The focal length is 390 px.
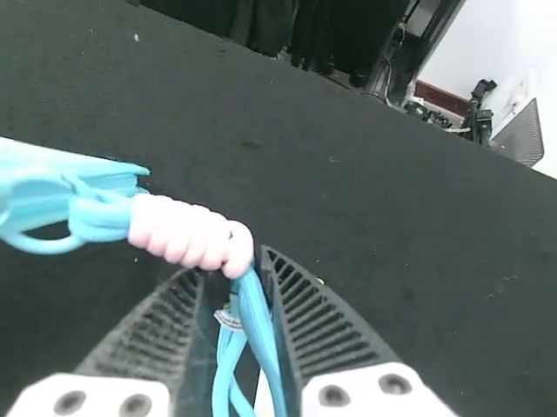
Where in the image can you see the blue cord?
[253, 340]

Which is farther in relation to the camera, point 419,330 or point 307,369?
point 419,330

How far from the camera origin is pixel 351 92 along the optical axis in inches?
15.60

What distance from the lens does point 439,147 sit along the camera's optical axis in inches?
14.75

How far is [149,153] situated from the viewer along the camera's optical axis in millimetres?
306

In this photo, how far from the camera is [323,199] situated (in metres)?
0.313

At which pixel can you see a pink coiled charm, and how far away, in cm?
(187, 235), 11.1 cm

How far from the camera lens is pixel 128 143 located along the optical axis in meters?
0.307

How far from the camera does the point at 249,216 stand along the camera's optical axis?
291 millimetres

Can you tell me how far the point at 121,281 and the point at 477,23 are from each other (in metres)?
1.476

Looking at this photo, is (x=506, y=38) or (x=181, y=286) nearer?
(x=181, y=286)

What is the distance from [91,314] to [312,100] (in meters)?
0.264

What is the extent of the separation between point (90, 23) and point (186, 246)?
359 millimetres

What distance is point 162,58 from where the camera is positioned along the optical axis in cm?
37.2

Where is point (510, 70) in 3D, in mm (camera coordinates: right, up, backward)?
(810, 457, -1353)

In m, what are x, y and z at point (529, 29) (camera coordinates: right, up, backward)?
(0.815, 0.559, -1.253)

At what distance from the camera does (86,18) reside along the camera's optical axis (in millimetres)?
383

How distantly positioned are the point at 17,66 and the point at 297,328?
0.353 meters

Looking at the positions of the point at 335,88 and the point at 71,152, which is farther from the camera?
the point at 335,88
